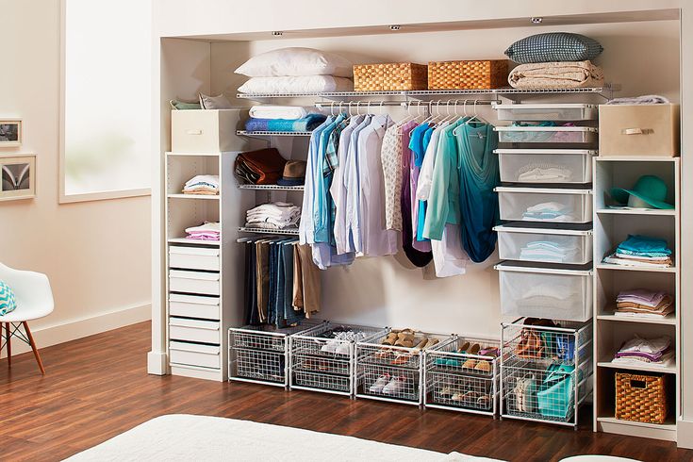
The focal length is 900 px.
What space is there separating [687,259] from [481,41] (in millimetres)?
1637

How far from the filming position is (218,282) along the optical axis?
518 cm

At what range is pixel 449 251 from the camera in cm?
462

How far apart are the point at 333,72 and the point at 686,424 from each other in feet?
8.39

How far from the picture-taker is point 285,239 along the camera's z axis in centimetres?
531

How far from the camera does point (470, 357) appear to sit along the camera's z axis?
15.2 feet

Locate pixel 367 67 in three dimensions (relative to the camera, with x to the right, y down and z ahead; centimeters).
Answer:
(11, -88, 483)

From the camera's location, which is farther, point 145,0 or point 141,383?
point 145,0

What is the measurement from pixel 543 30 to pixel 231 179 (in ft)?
6.30

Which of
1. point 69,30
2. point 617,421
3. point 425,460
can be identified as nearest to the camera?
point 425,460

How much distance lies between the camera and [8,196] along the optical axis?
568 centimetres

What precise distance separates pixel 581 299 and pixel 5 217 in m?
3.59

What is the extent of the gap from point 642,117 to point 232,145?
2.32m

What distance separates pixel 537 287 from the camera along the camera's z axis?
442 cm

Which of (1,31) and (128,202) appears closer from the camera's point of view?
(1,31)

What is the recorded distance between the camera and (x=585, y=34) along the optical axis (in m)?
4.61

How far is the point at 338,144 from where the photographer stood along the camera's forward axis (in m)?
4.86

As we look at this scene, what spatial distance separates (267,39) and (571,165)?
207cm

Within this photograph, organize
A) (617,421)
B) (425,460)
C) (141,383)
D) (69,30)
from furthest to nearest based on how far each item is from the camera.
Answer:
(69,30), (141,383), (617,421), (425,460)

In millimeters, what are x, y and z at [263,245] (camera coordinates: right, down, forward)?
(-476, 84, 5168)

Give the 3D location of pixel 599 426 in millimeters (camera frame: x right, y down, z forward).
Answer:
(1220, 945, 4348)

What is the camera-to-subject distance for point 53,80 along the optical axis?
6.01 metres
